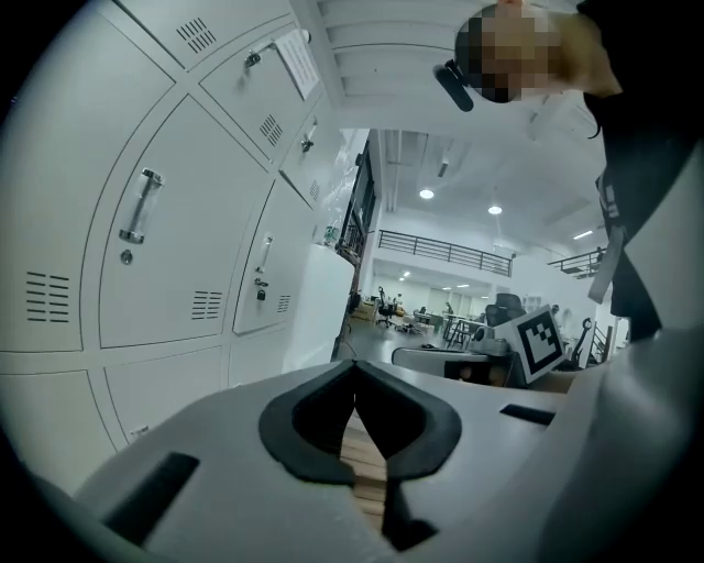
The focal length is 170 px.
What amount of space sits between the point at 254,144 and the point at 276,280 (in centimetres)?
38.8

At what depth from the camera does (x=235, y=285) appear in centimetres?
35.6

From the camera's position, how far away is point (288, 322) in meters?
0.64

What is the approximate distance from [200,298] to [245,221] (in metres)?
0.20

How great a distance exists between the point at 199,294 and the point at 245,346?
0.23 meters

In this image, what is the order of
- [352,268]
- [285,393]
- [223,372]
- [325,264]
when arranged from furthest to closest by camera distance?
[352,268]
[325,264]
[223,372]
[285,393]

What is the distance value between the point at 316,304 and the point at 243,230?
44.7 centimetres

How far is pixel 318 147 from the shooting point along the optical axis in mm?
521

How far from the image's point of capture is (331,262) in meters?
0.78

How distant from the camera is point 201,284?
10.47 inches

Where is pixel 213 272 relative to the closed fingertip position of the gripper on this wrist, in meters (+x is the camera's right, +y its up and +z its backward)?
(-0.295, 0.072, -0.180)

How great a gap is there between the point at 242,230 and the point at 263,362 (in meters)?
0.44

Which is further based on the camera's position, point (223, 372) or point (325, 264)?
point (325, 264)

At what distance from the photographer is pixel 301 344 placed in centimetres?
66.4

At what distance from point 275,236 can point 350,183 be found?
33.01 inches

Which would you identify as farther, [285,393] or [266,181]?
[266,181]

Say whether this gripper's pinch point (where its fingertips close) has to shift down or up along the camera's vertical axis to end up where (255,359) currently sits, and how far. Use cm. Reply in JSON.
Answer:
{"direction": "down", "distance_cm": 20.2}

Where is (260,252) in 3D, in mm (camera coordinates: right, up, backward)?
(-245, 78, -412)

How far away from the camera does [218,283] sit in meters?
0.30

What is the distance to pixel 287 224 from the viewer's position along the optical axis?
49.8 cm

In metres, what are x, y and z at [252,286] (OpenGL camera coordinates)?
(-0.264, -0.014, -0.407)

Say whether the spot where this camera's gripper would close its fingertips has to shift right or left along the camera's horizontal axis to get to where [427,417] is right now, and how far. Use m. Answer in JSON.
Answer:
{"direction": "right", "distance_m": 0.022}

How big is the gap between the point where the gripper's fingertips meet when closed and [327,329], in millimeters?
845

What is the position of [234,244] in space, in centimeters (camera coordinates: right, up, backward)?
(-26.3, 8.3, -32.7)

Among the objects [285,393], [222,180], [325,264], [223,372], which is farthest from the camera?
[325,264]

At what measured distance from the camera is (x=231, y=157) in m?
0.25

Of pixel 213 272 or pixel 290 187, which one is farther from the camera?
pixel 290 187
